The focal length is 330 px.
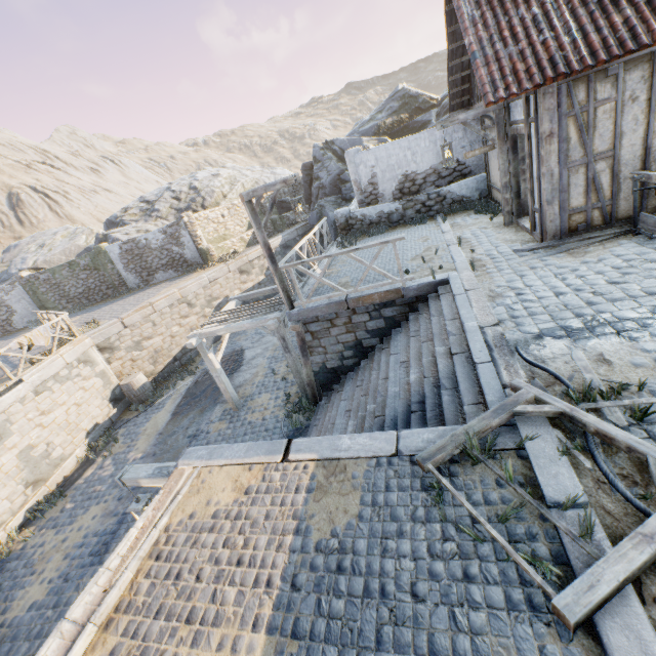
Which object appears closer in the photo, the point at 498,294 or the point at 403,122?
the point at 498,294

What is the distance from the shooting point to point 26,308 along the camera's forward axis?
885 inches

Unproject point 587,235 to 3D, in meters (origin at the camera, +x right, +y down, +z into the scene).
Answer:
(5.21, -1.86, 6.58)

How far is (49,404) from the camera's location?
37.1ft

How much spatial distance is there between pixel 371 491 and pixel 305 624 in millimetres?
1170

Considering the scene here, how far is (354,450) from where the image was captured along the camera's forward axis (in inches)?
149

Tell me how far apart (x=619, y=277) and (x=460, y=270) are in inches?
106

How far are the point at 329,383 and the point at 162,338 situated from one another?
10129 millimetres

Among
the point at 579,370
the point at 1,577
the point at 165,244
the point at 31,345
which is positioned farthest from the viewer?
the point at 165,244

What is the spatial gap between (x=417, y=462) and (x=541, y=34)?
7722 millimetres

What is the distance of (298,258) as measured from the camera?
22188 millimetres

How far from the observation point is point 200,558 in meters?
3.23

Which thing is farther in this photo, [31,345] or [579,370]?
[31,345]

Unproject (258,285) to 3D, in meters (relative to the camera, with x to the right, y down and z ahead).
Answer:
(-4.17, -2.57, 19.78)

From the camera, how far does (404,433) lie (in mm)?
3770

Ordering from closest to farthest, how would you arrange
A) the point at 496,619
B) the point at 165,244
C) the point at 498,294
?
the point at 496,619
the point at 498,294
the point at 165,244

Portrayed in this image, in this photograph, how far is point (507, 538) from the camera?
2545mm

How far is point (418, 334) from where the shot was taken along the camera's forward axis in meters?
6.91

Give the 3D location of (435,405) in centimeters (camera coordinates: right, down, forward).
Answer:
(154, 112, 473)

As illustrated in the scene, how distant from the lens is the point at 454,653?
6.85 feet

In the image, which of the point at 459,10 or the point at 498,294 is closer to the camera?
the point at 498,294

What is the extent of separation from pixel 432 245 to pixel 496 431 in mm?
7196

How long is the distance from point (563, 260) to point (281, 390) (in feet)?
28.9
